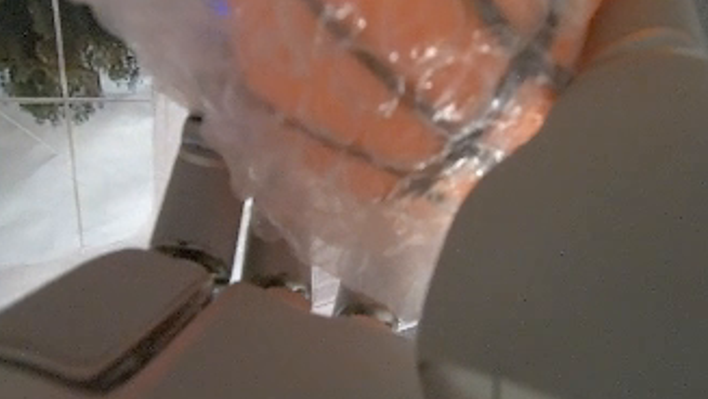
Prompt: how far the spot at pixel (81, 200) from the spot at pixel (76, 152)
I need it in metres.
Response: 0.050

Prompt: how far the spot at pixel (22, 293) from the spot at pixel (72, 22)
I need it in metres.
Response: 0.271

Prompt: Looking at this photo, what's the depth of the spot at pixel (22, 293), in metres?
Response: 0.544

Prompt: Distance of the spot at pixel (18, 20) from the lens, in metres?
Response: 0.489

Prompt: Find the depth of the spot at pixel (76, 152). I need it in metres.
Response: 0.526

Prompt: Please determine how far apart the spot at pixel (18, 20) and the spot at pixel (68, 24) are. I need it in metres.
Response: 0.040

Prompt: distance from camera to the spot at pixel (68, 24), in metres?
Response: 0.506

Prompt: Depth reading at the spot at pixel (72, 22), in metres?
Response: 0.508

